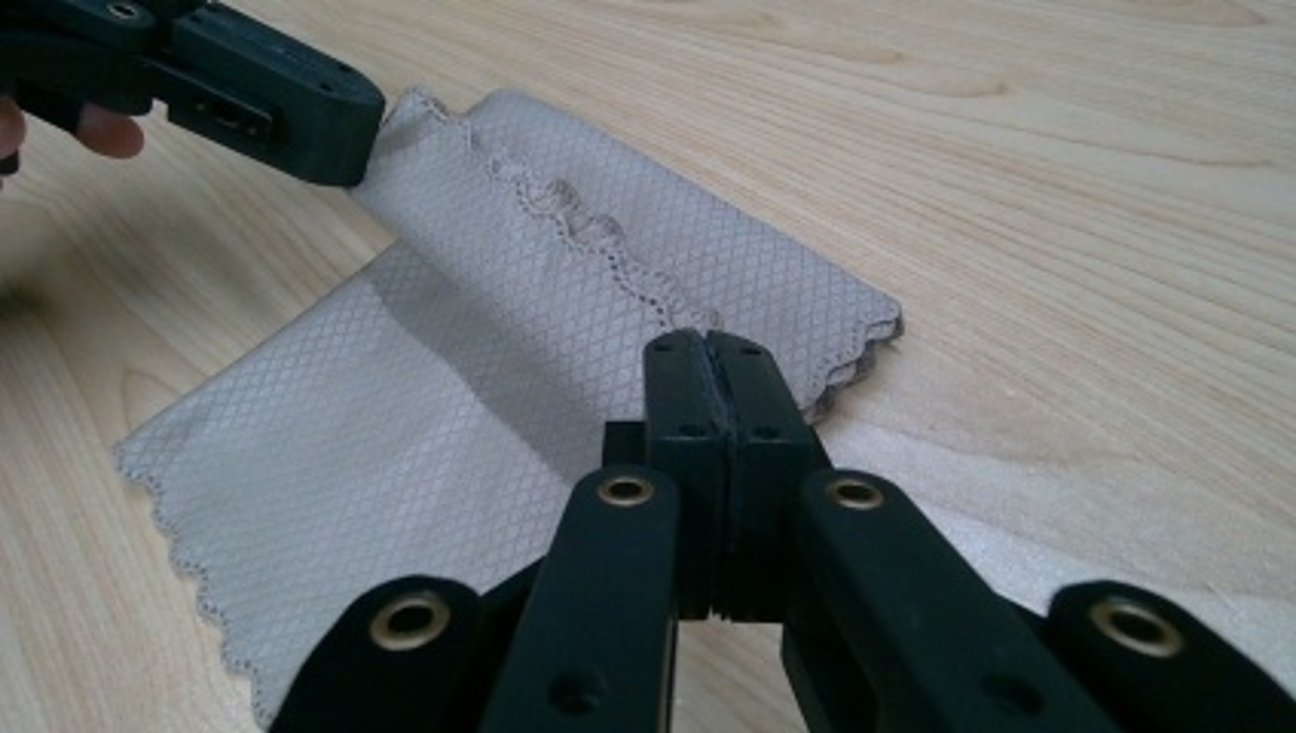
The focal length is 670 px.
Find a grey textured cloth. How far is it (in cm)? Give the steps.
Pixel: (380, 450)
Endpoints: (157, 510), (711, 197)
Apparent span = sqrt((711 - 157)^2 + (510 - 197)^2) = 636 px
True span ≈ 15.3 cm
Distance from the camera = focal length * true span / apparent span = 670 * 15.3 / 636 = 16.1 cm
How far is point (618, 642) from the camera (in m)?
0.052
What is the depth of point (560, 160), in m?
0.175
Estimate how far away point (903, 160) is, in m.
0.182
